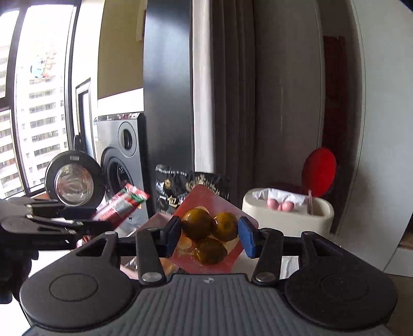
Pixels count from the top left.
what's the real distance the surface at (141, 162) to the pink box at pixel (154, 222)
Report lengths in cm. No need to be exact. Format: JSON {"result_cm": 53}
What's the camera-distance offset of the egg packet at pixel (206, 232) beyond the surface at (233, 300)? Report lengths in cm. No need to be exact. Format: JSON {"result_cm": 9}
Can you tell how far the surface at (186, 101) is from the camera? Report lengths in cm. No need to be exact. Format: JSON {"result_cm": 65}
Estimate the camera's range to the pink box at pixel (154, 222). Report lengths in cm. No need to be exact. Format: JSON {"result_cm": 47}
Depth check: is the surface at (337, 64) in front of the surface at (297, 101) from the camera's point of view? Format: JSON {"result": false}
